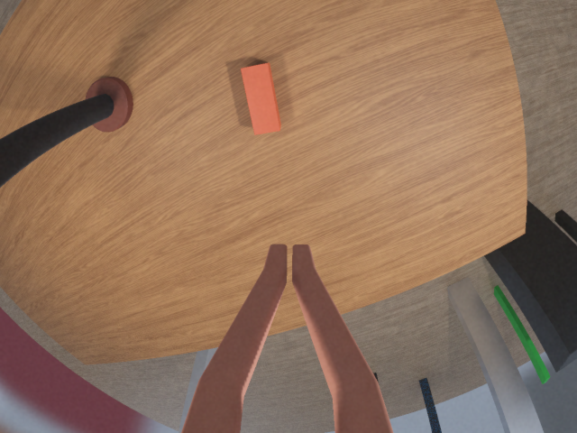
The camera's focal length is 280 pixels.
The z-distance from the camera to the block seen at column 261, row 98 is 33.3 centimeters.
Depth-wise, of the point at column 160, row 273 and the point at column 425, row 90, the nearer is the point at column 425, row 90.
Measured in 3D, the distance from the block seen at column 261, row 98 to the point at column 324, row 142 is 11.6 centimeters.
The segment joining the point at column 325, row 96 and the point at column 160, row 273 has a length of 47.9 centimeters.
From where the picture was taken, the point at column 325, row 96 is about 36.3 centimeters away.
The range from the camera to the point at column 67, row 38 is 28.9 centimeters.
